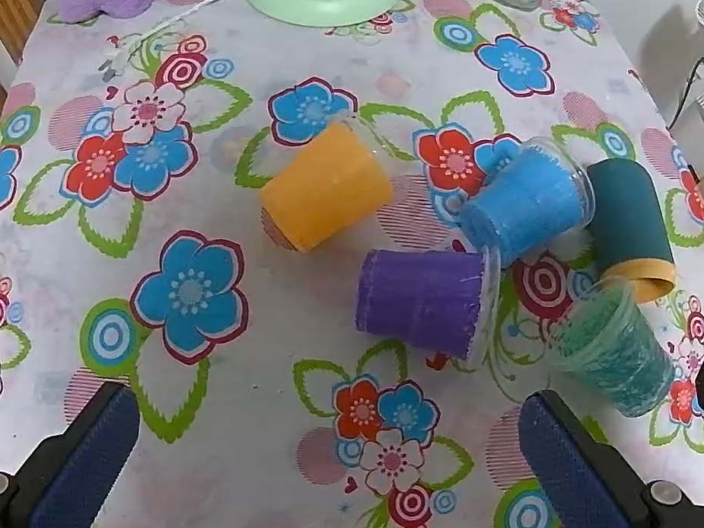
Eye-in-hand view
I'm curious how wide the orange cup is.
81 mm
